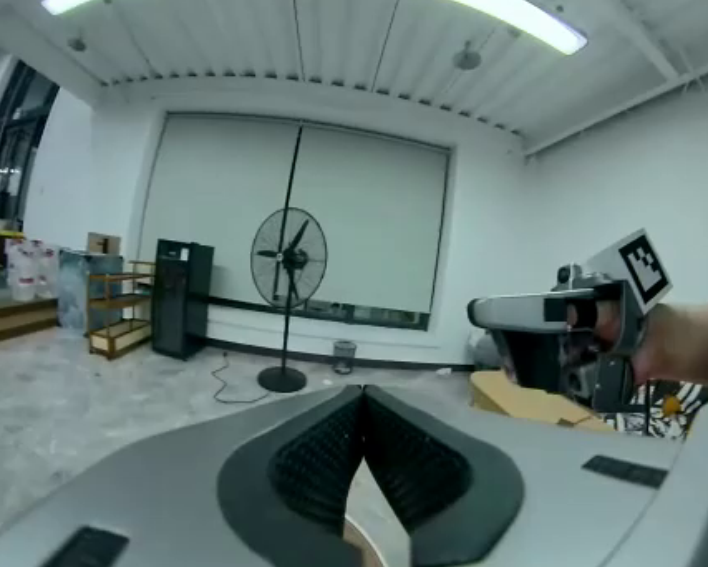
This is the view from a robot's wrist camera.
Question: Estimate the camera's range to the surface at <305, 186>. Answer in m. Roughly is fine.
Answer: The distance between the camera and the surface at <305, 186> comes out to 2.6 m.

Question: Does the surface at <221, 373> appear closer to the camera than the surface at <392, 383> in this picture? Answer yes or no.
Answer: yes

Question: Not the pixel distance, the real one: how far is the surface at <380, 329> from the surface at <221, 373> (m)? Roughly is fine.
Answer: Measured in 3D, the distance from the surface at <380, 329> to the surface at <221, 373> is 1.7 m.

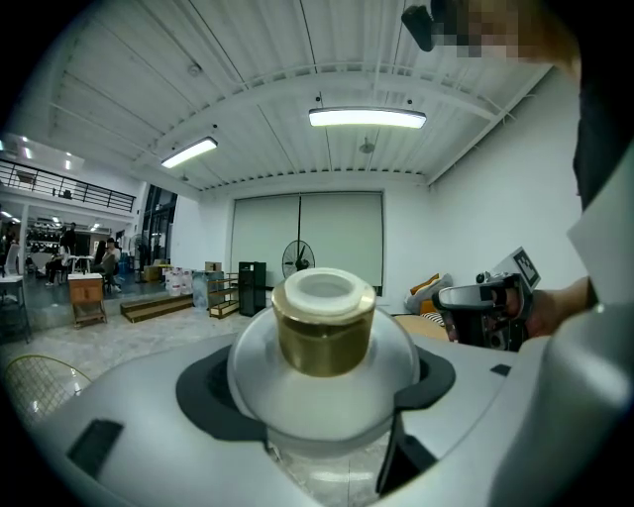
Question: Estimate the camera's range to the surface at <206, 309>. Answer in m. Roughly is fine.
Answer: The distance between the camera and the surface at <206, 309> comes out to 2.7 m.

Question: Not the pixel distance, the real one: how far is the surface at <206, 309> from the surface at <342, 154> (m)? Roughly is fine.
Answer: Measured in 3D, the distance from the surface at <206, 309> to the surface at <342, 154> is 4.1 m.

